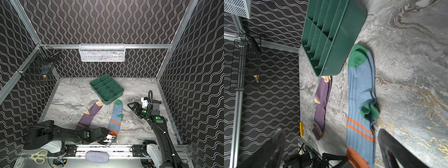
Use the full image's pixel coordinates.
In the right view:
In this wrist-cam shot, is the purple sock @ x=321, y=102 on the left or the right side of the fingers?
left
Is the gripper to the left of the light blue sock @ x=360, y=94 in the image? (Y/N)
Y
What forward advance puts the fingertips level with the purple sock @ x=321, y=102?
307 mm
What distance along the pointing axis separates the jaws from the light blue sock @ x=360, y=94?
160 mm
